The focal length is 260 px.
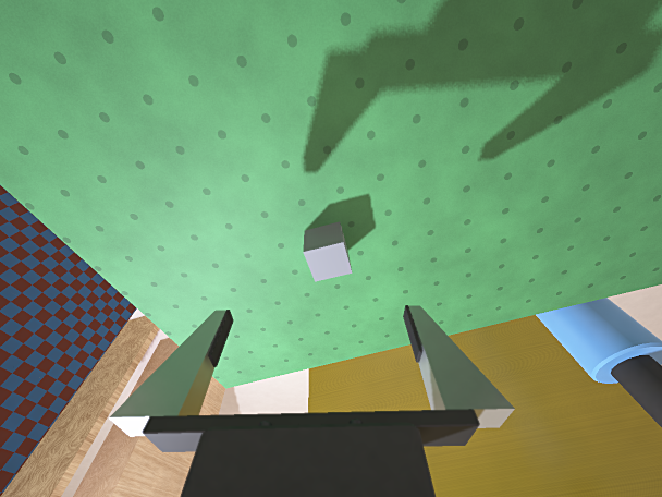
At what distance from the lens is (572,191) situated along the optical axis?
0.212m

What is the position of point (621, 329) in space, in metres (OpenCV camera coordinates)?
(0.371, 0.103, 0.336)

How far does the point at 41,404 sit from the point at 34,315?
0.137 meters

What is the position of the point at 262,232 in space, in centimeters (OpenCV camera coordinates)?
(-5.7, -1.4, 21.9)

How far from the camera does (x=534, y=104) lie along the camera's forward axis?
0.568 ft

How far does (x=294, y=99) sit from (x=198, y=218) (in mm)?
116

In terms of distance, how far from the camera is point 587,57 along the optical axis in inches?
6.28

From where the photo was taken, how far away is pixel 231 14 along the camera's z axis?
5.52 inches

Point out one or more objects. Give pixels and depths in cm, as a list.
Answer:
- cube [327,252]: 19.6 cm

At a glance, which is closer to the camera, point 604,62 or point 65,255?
point 604,62

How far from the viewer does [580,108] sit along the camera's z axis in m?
0.176

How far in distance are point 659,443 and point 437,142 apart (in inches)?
24.92

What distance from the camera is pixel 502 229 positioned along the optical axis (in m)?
0.230

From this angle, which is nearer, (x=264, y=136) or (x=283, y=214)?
(x=264, y=136)

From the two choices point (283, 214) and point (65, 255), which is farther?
point (65, 255)

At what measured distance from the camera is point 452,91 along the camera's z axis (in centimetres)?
16.6

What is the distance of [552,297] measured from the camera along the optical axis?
0.284m

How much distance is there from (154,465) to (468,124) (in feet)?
5.077
